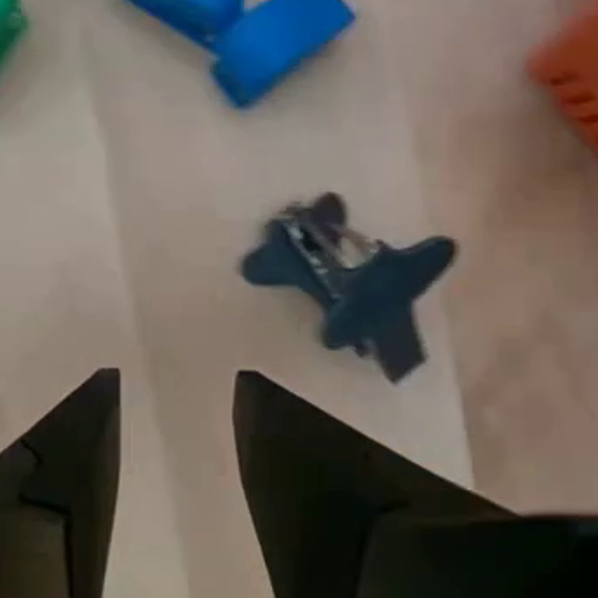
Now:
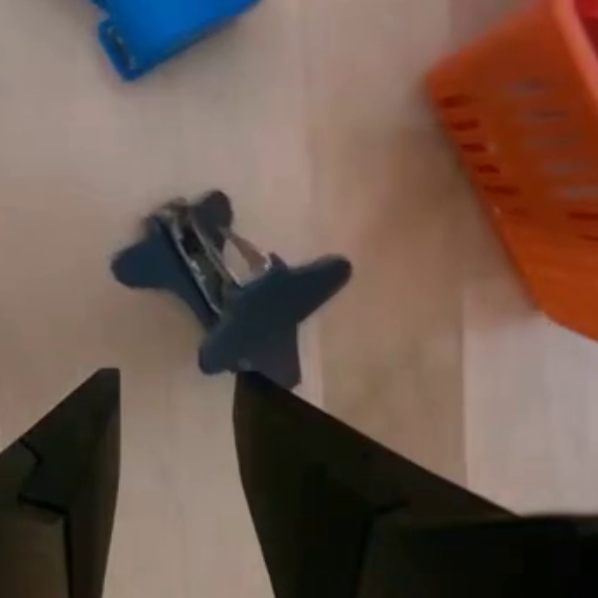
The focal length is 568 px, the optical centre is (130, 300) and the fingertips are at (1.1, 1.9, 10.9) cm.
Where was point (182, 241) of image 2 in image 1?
[301, 240]
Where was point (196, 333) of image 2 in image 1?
[319, 320]
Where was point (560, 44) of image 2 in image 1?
out of view
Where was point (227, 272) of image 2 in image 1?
[342, 262]
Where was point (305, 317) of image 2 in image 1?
[418, 295]
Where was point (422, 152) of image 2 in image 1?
[537, 132]
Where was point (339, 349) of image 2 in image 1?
[466, 323]
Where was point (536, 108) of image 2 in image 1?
out of view
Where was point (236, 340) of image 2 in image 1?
[353, 318]
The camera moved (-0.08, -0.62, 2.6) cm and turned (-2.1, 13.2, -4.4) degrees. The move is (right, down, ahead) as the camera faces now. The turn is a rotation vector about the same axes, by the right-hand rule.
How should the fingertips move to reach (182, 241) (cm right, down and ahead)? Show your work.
Match in image 1: (301, 240)
Lens distortion: small, but the point shifts too little to triangulate reliably
Estimated depth ≈ 14.5 cm
Right of the camera = (x - centre x) · depth / focal length = (182 - 130) · 14.5 / 568 = 1.3 cm
Down from the camera = (y - centre y) · depth / focal length = (241 - 300) · 14.5 / 568 = -1.5 cm
From the fingertips = (right, down, depth) - fingertips = (1.3, -1.5, 14.5) - (1.1, 1.9, 10.9) = (0.2, -3.4, 3.6) cm
Between the fingers? no
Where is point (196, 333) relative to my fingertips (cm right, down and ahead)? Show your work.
Match in image 1: (319, 320)
Lens distortion: small
With the camera's turn undone = (319, 320) rotated by (2.1, -13.2, 4.4) degrees = (181, 308)
Disparity in y = 308 - 333 = -25 px
Pixels from centre = 308 - 300 = 8 px
Depth = (focal length · move down - pixels from centre · move ahead) / disparity = (568 · (-0.62) - 8 · 2.6) / (-25) = (-352.16 - 20.8) / (-25) = -372.96 / (-25) = 14.9 cm
Right of the camera = (x - centre x) · depth / focal length = (196 - 130) · 14.9 / 568 = 1.7 cm
Down from the camera = (y - centre y) · depth / focal length = (333 - 300) · 14.9 / 568 = 0.9 cm
From the fingertips = (right, down, depth) - fingertips = (1.7, 0.9, 14.9) - (1.1, 1.9, 10.9) = (0.6, -1.0, 4.0) cm
Between the fingers? no
